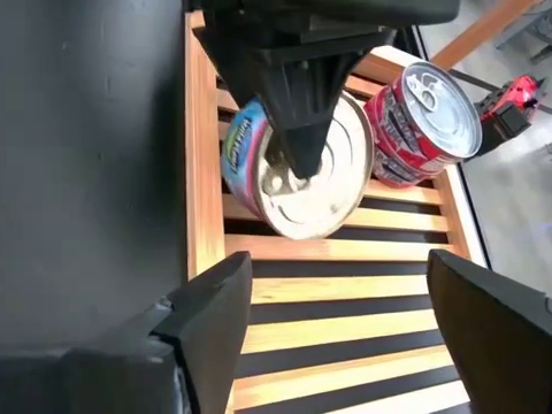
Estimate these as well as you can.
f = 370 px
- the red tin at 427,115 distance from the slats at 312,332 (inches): 7
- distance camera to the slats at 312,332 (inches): 9
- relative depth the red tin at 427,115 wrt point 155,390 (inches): 9
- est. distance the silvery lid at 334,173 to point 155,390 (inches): 7
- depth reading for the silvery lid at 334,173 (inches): 9
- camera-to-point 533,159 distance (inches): 94
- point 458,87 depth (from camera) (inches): 12
